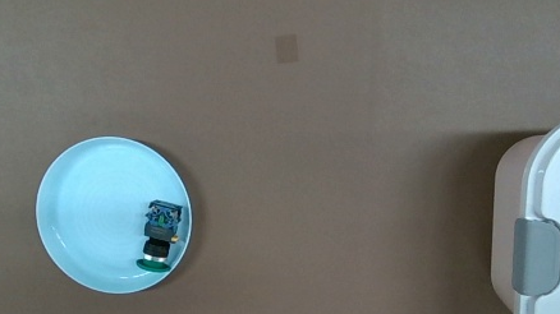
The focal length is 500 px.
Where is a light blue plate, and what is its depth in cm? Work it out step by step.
Pixel: (100, 186)
Edges: (113, 137), (113, 292)
Size in the image = 292 − 137 = 155 px
True size ≈ 18.4 cm
Distance = focal length × true size ÷ size in the image = 500 × 18.4 ÷ 155 = 59.4 cm
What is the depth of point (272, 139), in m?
0.562
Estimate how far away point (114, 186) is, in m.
0.582
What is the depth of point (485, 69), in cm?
53.2
